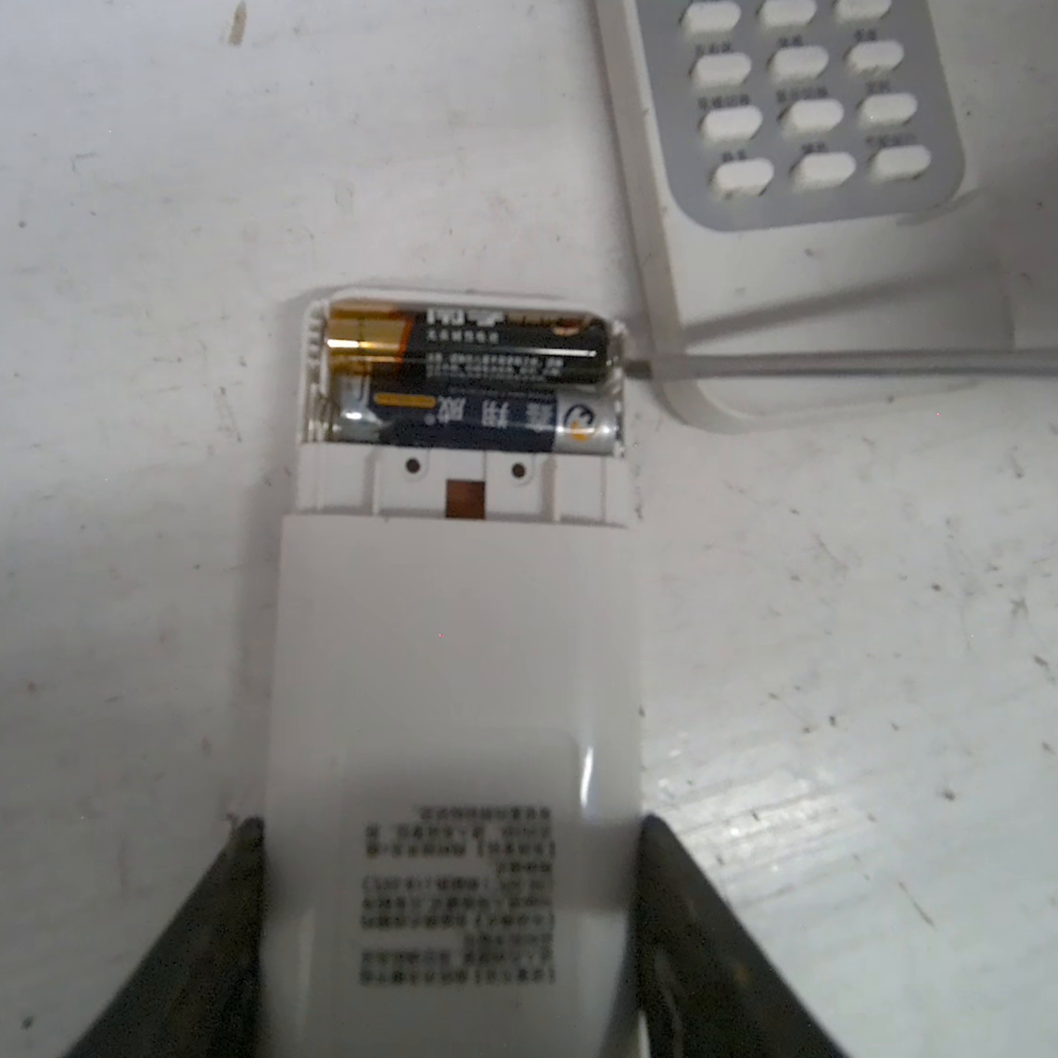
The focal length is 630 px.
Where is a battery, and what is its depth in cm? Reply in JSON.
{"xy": [416, 345], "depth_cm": 10.1}
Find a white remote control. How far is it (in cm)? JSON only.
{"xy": [806, 213], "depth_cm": 9.9}
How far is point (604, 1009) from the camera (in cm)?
8.5
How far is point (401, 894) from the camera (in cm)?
8.6
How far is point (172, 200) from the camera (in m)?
0.11
